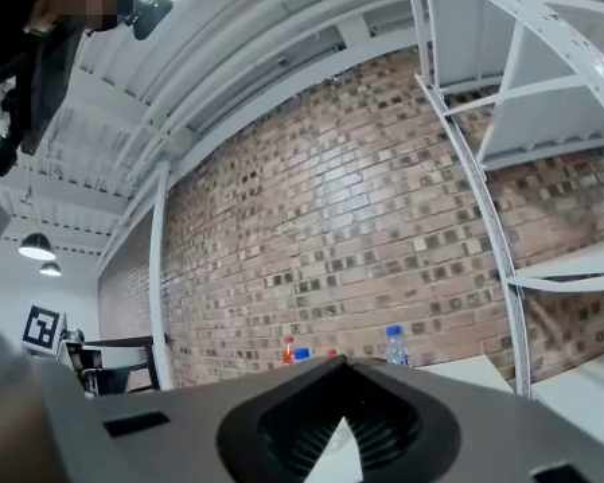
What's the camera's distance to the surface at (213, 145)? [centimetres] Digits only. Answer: 164.4
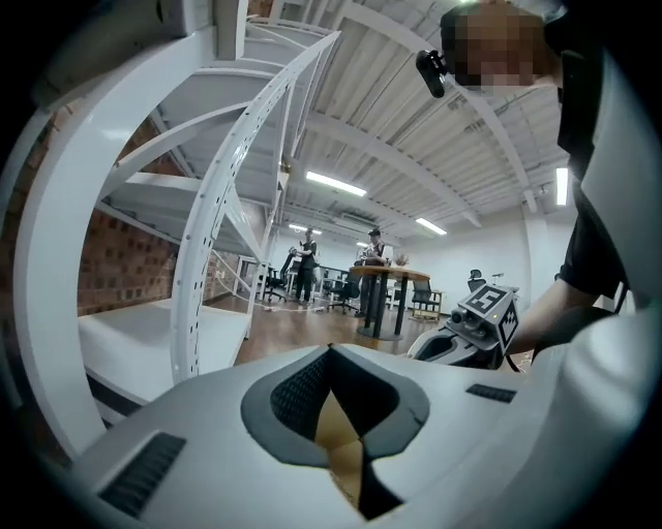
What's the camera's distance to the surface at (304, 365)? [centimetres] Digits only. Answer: 7.8
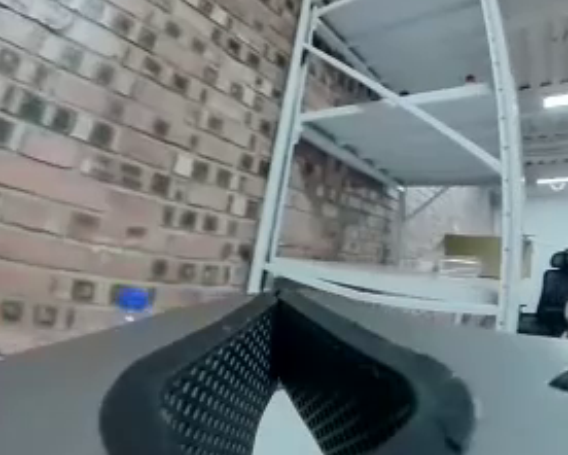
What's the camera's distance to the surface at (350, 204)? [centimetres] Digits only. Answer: 124.5
